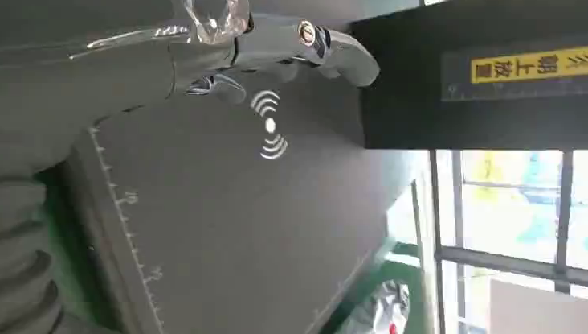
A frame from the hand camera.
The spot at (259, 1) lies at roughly 11.3 in from the camera.
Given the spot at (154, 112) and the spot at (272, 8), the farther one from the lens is the spot at (272, 8).
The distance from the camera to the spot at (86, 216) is 7.4 in.
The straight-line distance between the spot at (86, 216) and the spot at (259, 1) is 8.3 in.
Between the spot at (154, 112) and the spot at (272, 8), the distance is 6.0 in.
